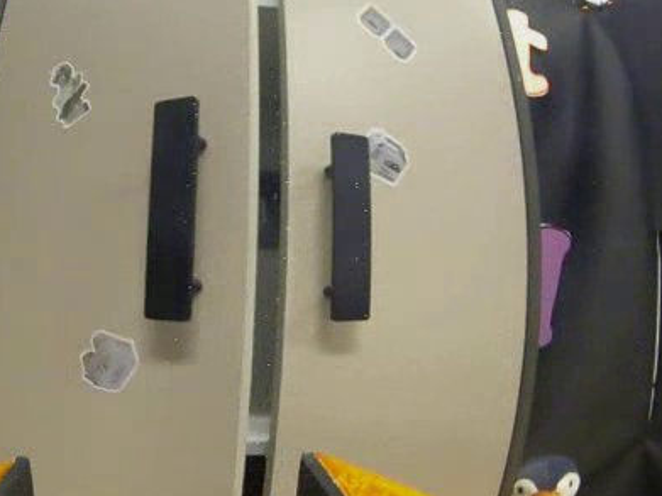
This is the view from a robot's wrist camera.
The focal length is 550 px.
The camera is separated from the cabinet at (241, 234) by 32 centimeters.
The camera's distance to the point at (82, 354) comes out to 33 centimeters.
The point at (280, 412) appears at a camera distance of 33 centimeters.
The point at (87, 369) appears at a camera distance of 33 centimeters.
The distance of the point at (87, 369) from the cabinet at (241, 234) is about 15 centimeters.
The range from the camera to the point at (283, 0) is 35 centimeters.
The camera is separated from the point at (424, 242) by 39 centimeters.
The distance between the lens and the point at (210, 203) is 32 centimeters.
